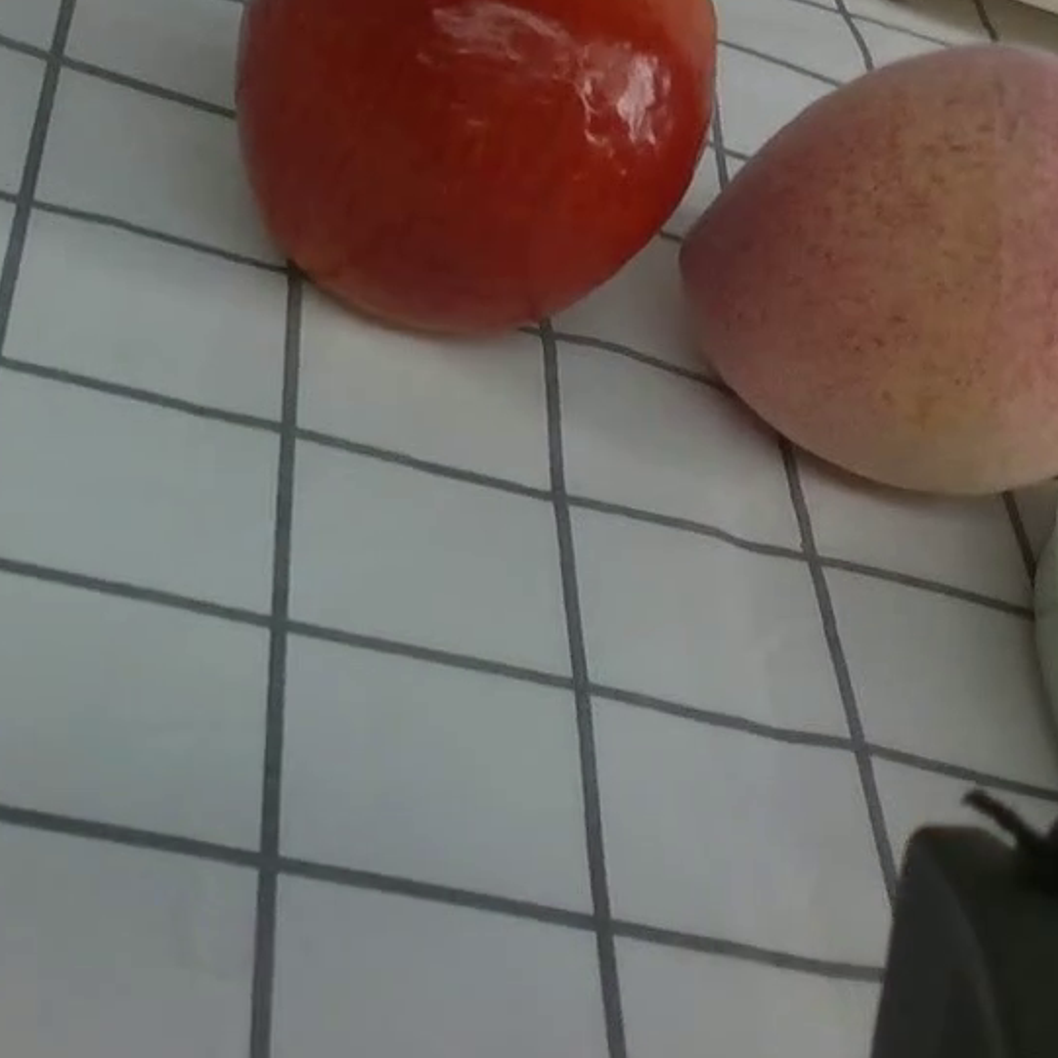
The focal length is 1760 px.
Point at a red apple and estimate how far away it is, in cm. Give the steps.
Pixel: (480, 26)
Edge pixels: (237, 82), (710, 82)
Span in the image = 710 − 237 = 473 px
Actual span ≈ 7.2 cm
Distance = focal length × actual span ÷ span in the image = 1760 × 7.2 ÷ 473 = 26.8 cm
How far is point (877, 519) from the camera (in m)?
0.302
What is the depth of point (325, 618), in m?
0.246
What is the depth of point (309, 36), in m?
0.258
